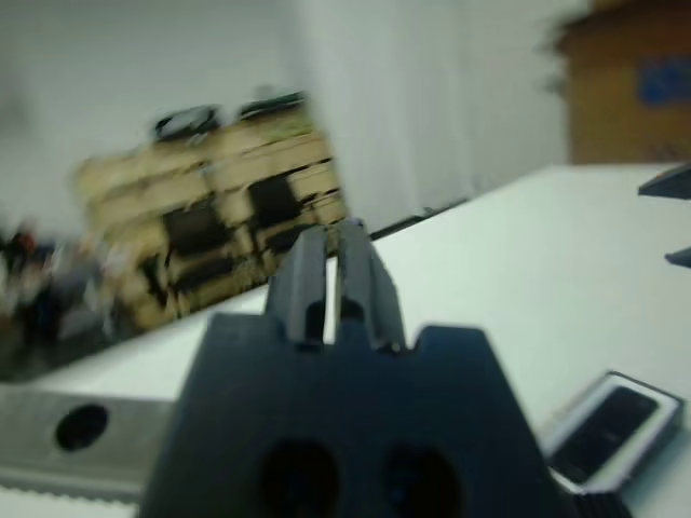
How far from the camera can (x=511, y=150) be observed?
244.0 cm

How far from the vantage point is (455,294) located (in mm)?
435

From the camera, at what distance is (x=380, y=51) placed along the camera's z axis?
2483mm

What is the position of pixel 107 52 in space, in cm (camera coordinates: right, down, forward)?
(-161.2, -153.6, 230.9)

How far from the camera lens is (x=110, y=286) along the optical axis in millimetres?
2306

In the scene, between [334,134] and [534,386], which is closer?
[534,386]

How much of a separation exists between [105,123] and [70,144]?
296 mm

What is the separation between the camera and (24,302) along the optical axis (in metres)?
2.57

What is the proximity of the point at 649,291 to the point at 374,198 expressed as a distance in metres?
2.49

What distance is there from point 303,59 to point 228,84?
639 millimetres

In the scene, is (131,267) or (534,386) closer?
(534,386)

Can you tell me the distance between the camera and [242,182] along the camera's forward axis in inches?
100.73

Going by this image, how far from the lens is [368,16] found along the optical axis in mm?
2414

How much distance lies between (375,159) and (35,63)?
2.60 meters

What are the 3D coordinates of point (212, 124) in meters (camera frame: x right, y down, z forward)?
(-0.884, -1.053, 2.464)

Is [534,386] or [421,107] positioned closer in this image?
[534,386]

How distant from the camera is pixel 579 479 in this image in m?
0.17

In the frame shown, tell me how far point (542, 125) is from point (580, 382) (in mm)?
2525

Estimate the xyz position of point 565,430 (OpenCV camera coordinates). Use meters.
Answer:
(0.152, 0.108, 0.201)

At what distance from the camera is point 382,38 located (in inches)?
97.05

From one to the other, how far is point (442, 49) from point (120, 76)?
251.0 centimetres
